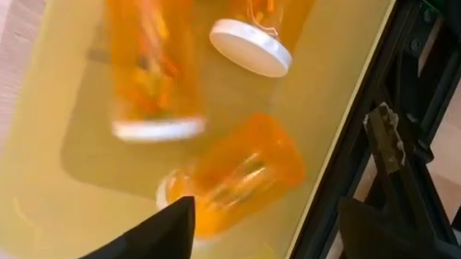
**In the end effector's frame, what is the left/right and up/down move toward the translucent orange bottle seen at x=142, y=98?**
Left 6.5 centimeters / up 2.9 centimeters.

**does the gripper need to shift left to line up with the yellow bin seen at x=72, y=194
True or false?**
True.

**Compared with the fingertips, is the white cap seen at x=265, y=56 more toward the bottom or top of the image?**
Top.

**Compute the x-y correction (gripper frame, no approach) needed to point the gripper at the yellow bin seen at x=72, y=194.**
Left 10.8 centimeters / down 2.4 centimeters.

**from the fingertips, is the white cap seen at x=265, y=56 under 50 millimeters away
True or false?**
False.

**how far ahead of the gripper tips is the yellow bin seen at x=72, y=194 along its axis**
5.5 centimeters.

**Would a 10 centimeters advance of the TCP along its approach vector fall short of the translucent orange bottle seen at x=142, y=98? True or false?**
False.

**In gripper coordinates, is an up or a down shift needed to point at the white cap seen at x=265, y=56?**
Up.

